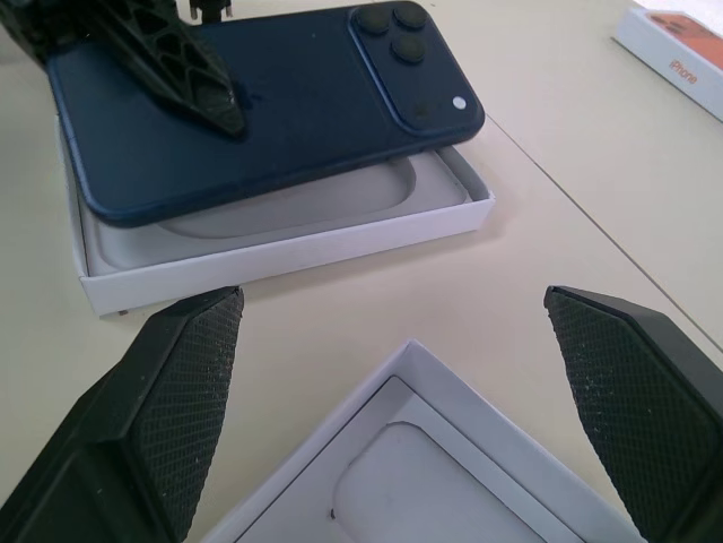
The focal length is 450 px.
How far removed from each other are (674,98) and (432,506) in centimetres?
41.5

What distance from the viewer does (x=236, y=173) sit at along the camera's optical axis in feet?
0.52

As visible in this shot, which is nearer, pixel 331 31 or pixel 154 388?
pixel 154 388

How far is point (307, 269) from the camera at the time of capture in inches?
7.92

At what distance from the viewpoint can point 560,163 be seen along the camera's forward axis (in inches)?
11.40

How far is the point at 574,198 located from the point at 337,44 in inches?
6.72

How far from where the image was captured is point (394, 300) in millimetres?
201

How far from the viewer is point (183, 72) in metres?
0.15

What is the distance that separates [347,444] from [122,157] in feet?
0.42

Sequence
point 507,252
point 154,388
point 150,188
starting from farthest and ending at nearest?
point 507,252, point 150,188, point 154,388

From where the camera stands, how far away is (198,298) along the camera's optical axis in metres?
0.09

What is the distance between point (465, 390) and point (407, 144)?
10.3 centimetres

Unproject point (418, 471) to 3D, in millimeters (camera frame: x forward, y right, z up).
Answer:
(162, 23, -73)

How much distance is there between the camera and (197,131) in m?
0.16

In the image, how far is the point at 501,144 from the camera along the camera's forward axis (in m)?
0.29

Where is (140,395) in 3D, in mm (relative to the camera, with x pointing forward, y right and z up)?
(60, -29, -17)

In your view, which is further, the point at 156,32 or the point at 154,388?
the point at 156,32

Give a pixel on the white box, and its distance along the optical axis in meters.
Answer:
[282, 243], 0.182 meters
